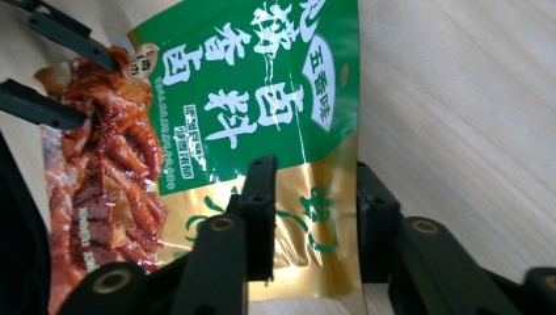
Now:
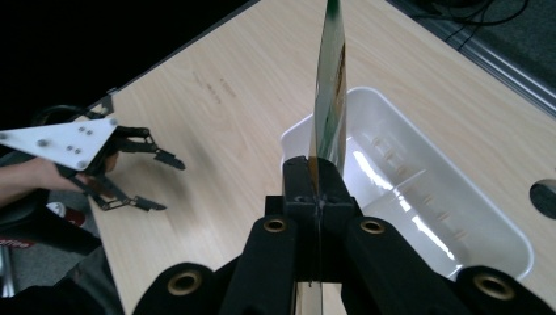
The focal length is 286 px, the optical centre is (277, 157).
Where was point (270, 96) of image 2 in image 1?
out of view
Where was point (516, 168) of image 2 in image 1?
out of view
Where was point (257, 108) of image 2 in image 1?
out of view
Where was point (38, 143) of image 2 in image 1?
out of view
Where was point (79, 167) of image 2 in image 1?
out of view
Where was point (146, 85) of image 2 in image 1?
out of view
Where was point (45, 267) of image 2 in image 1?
hidden
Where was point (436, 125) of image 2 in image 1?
out of view
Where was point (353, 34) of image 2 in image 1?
out of view
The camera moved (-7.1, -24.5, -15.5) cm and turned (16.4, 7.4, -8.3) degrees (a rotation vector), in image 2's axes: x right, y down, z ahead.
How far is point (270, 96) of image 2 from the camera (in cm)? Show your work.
In image 1: out of view, so can't triangulate
Estimated depth ≈ 45.9 cm
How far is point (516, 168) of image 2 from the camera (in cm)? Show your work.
In image 1: out of view, so can't triangulate
Estimated depth ≈ 34.6 cm
